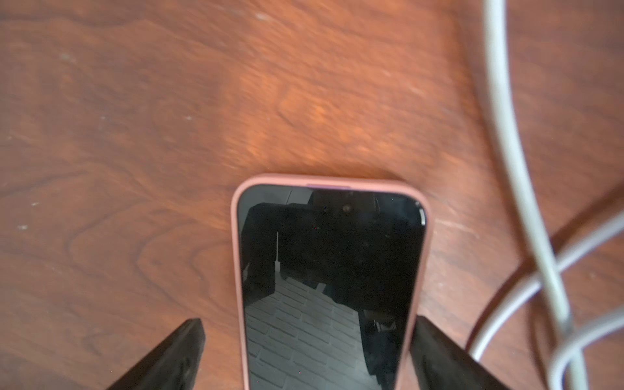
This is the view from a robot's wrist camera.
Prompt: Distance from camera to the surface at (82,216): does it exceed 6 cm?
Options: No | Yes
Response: Yes

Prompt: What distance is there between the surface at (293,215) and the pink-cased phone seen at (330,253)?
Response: 2.1 cm

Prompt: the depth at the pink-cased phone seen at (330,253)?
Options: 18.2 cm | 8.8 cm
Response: 8.8 cm

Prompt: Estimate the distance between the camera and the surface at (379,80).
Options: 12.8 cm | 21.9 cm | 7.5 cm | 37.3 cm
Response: 7.5 cm

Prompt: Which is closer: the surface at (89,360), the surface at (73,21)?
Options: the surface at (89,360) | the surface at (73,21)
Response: the surface at (73,21)

